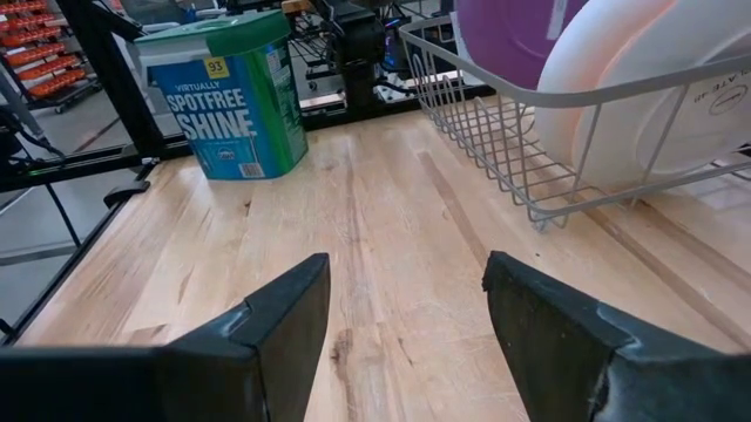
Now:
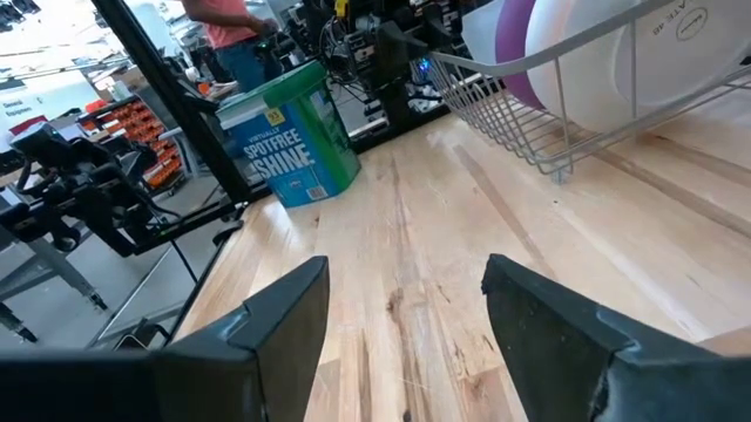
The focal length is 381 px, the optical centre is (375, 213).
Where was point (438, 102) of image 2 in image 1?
[405, 95]
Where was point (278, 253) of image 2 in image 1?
[192, 238]
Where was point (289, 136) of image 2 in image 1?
[230, 96]
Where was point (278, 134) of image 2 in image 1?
[217, 90]
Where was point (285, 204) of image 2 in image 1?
[209, 174]
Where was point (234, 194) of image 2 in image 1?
[142, 145]
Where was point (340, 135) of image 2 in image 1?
[292, 108]
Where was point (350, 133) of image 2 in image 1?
[301, 104]
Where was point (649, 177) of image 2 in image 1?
[638, 250]
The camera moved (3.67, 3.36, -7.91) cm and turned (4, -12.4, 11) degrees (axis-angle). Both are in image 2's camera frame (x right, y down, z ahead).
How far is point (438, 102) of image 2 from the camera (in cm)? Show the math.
Match in image 1: (405, 95)
Lens distortion: small
Corrected for the turn = (405, 95) rotated by (-4, 12.4, -11) degrees = (467, 108)
Parallax in x = 467 - 438 = 29 px
Pixels from centre = 467 - 375 = 92 px
Depth = (focal length × move right - pixels from centre × move ahead) / parallax = (381 × 3.67 - 92 × (-7.91)) / 29 = (1398.27 - (-727.72)) / 29 = 2125.99 / 29 = 73.3 cm
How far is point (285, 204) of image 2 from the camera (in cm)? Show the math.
Match in image 1: (209, 174)
Lens distortion: small
Corrected for the turn = (209, 174) rotated by (-4, 12.4, -11) degrees = (298, 225)
Parallax in y = 225 - 204 = 21 px
Pixels from centre = 225 - 213 = 12 px
Depth = (focal length × move down - pixels from centre × move ahead) / parallax = (381 × 3.36 - 12 × (-7.91)) / 21 = (1280.16 - (-94.92)) / 21 = 1375.08 / 21 = 65.5 cm
